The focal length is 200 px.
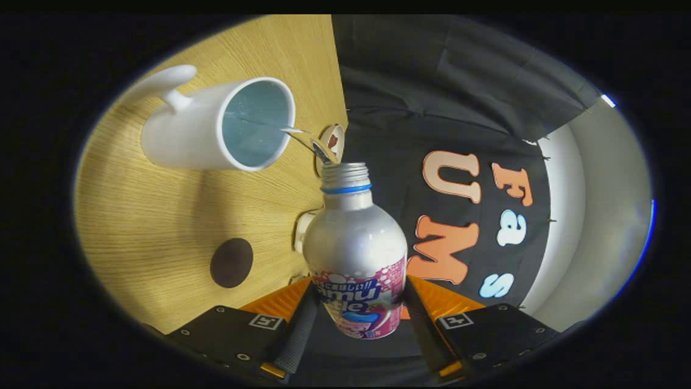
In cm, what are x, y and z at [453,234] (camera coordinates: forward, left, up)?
(69.6, -43.9, -18.4)

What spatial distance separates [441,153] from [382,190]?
330 millimetres

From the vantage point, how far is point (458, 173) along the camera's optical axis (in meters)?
0.745

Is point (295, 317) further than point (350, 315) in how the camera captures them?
No

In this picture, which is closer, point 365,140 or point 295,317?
point 295,317

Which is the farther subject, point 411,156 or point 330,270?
point 411,156

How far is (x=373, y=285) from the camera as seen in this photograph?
0.101 m

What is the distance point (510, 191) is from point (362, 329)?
3.176 feet

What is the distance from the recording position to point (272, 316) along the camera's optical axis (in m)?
0.073

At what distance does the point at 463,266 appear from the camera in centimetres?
65.2

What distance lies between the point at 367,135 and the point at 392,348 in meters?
1.096

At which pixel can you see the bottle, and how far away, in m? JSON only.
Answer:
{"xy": [356, 249], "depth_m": 0.098}

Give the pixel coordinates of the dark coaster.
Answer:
[231, 263]

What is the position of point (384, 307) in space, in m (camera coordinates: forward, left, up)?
(0.109, -0.025, -0.086)

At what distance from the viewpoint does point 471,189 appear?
72.4 cm

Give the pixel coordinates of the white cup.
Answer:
(221, 128)

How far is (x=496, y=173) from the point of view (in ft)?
2.354

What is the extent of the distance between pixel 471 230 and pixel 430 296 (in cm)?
76.2

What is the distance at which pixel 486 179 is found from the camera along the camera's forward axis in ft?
2.348

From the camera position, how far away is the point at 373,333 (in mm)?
115
